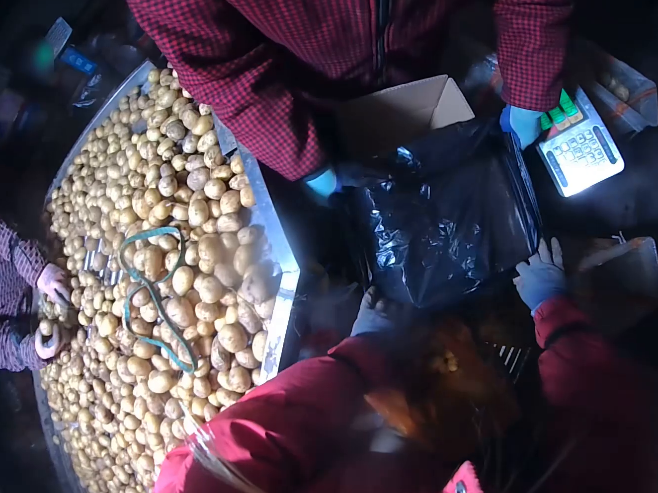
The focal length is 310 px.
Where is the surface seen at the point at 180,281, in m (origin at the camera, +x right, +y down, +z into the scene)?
(-0.243, 0.050, 0.451)

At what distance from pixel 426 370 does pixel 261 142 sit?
87.9cm

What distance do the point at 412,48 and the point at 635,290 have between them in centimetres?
78.9

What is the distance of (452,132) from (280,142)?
1.038 ft

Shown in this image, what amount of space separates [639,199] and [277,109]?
1.653 metres

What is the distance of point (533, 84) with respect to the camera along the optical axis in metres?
0.334

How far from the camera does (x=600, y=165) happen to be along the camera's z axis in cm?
39.6

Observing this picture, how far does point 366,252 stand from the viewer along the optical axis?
0.548 meters

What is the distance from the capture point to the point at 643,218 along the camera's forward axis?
890 mm

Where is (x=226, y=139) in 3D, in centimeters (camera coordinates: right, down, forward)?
(-19.2, -19.5, 51.5)

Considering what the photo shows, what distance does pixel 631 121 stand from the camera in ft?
1.496

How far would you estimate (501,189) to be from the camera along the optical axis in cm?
49.0

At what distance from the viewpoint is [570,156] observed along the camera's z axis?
44.6cm

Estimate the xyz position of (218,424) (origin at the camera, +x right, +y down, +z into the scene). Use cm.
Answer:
(-11.3, 16.3, 24.2)

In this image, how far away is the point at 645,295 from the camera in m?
0.442

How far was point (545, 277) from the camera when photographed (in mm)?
441

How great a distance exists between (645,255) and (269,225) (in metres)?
0.850

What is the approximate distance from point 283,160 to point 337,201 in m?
0.160
